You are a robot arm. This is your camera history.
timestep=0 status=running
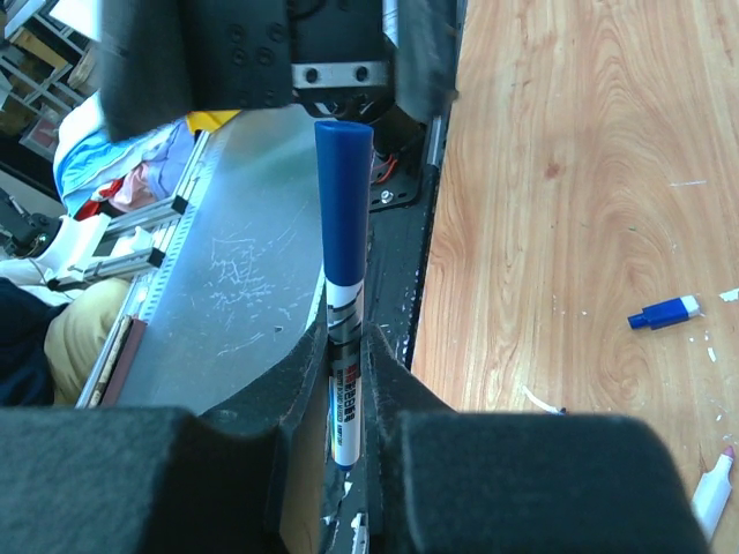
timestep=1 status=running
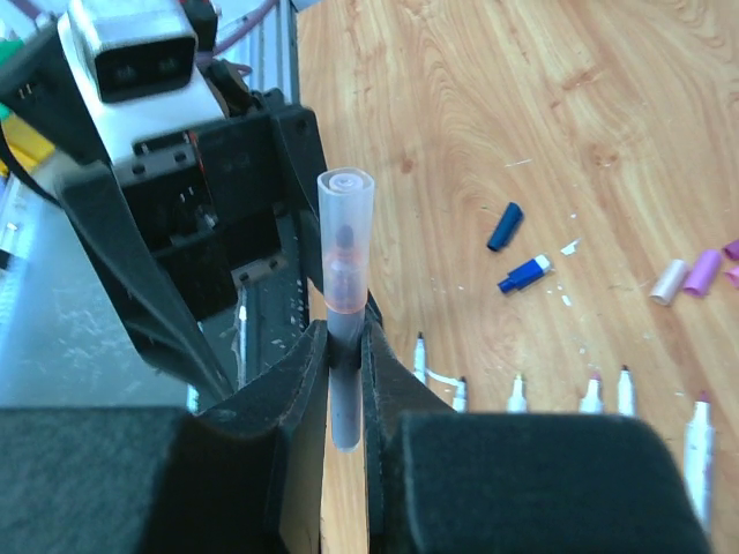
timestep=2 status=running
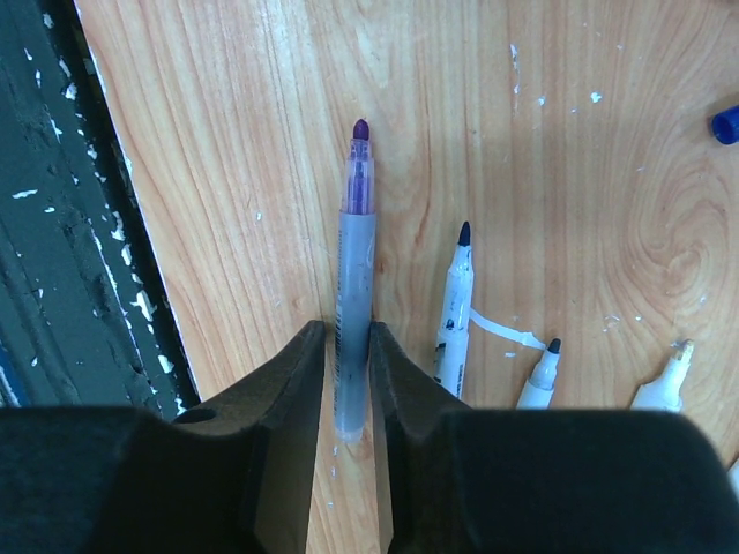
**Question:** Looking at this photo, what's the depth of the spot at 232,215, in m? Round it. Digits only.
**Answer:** 0.14

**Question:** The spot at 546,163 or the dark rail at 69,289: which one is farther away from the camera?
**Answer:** dark rail at 69,289

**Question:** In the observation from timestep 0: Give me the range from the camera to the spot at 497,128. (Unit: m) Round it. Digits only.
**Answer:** 0.47

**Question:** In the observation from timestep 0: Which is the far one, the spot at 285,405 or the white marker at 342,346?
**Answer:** white marker at 342,346

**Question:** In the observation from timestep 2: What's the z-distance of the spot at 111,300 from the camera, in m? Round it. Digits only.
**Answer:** 0.16

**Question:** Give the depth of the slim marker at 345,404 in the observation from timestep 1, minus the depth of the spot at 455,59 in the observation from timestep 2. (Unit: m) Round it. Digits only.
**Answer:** 0.03

